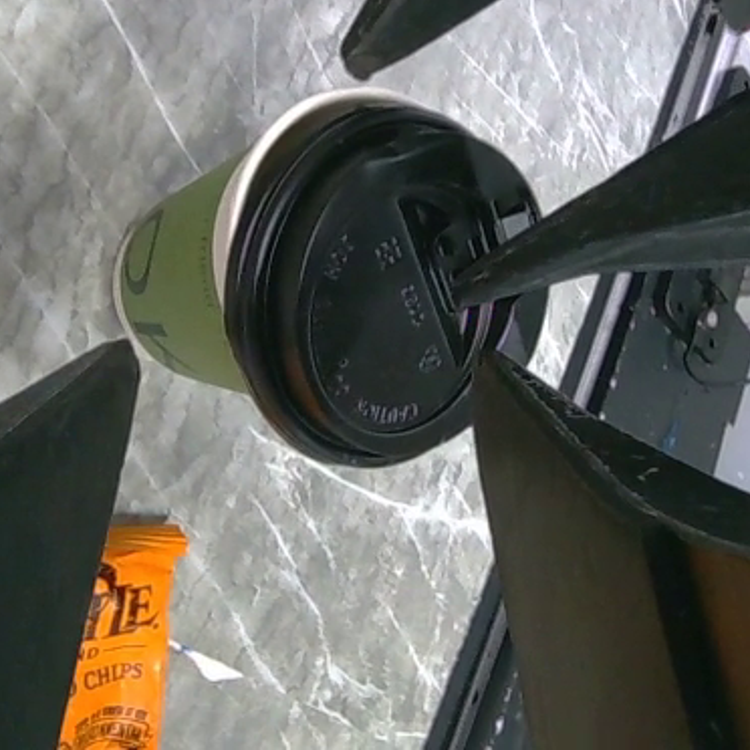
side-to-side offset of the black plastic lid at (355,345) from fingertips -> Right: 0.011 m
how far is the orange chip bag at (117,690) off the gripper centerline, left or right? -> Left: 0.061 m
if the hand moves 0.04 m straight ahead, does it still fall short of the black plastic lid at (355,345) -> Nope
